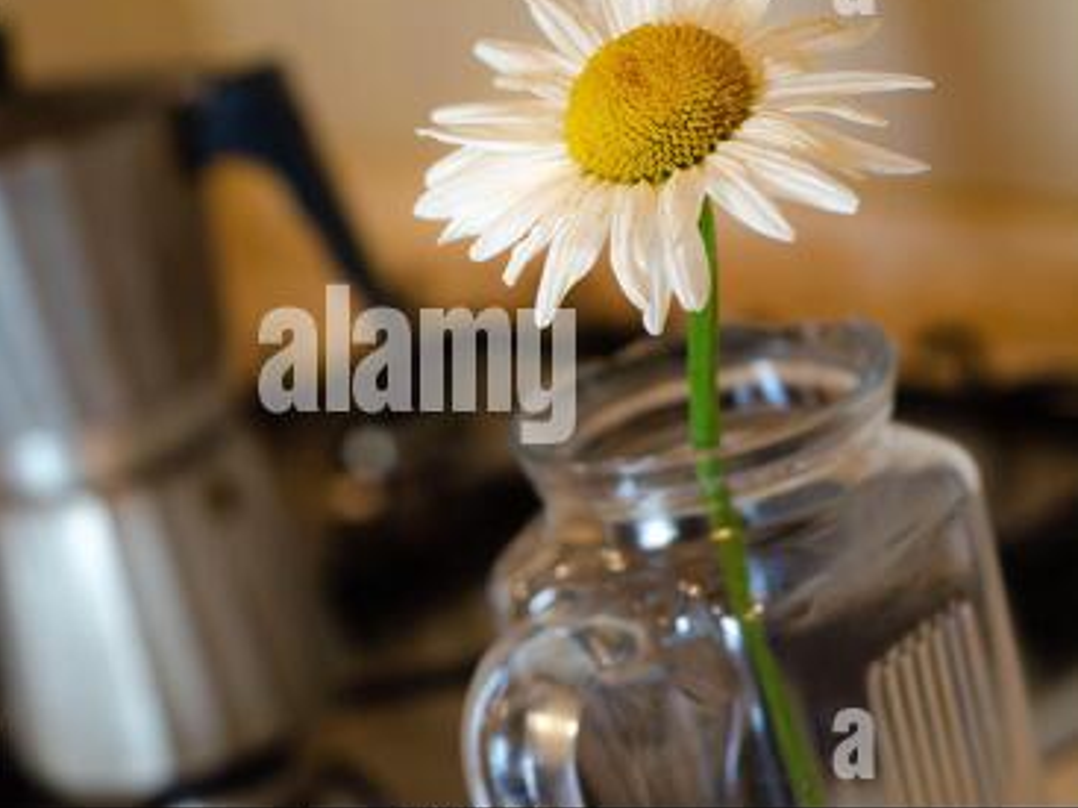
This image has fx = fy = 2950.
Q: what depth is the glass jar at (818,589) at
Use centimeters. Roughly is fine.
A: 42 centimeters
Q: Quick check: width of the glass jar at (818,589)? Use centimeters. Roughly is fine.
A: 7 centimeters
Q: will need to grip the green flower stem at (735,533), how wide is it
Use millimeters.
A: 3 millimeters
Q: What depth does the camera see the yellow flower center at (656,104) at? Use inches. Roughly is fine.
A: 14 inches
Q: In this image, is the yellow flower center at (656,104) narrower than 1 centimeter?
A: no
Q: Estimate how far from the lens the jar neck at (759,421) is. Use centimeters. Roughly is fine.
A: 44 centimeters
